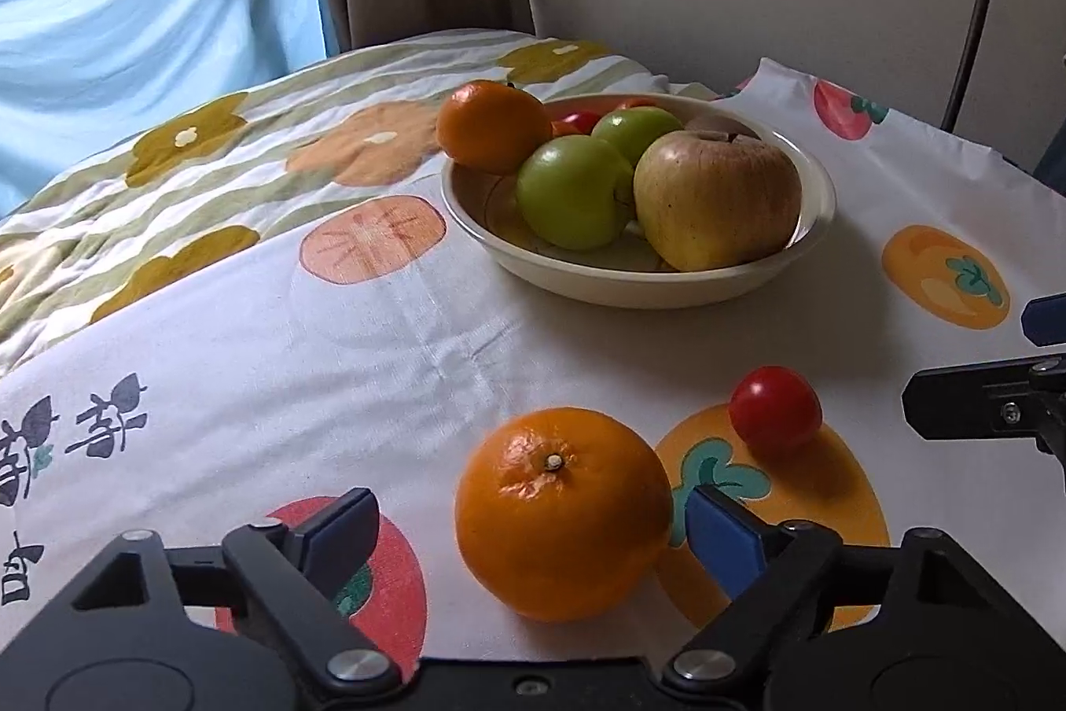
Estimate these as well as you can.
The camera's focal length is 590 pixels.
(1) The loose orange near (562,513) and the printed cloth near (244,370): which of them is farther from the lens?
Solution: the printed cloth
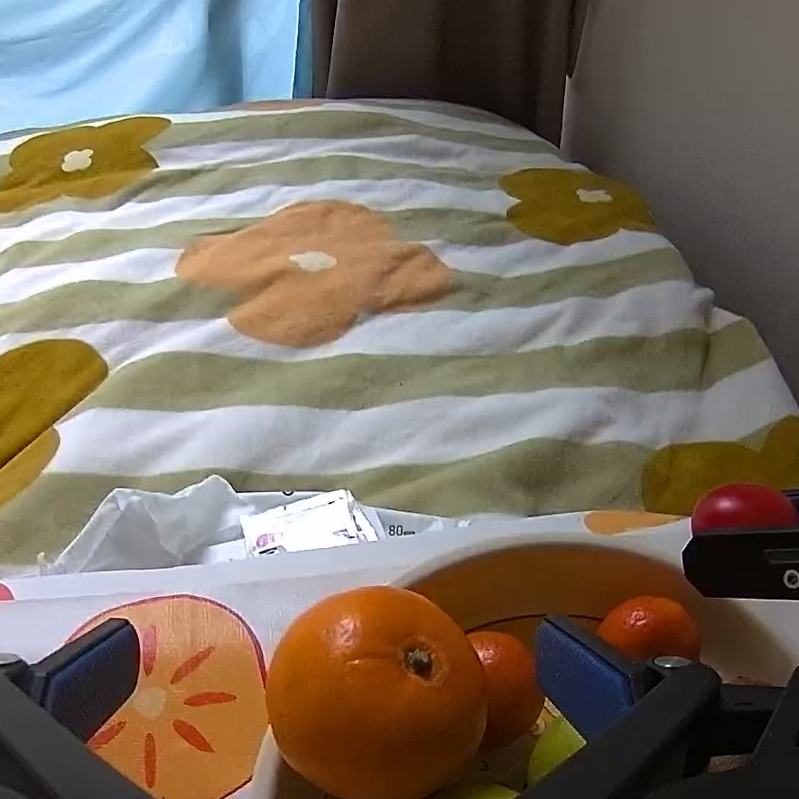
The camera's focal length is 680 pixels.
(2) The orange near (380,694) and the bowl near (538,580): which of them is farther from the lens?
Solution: the bowl
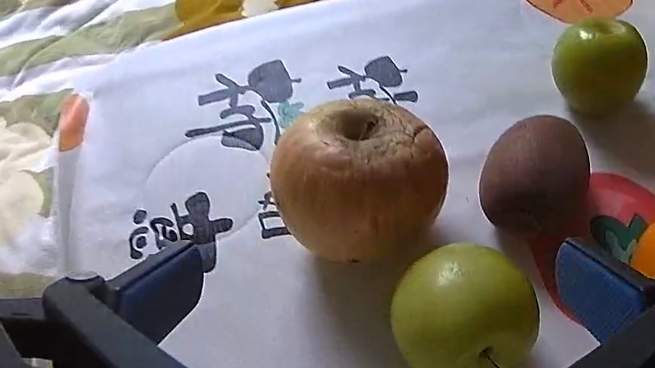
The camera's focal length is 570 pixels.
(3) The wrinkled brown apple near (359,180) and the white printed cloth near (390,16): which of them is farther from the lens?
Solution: the white printed cloth
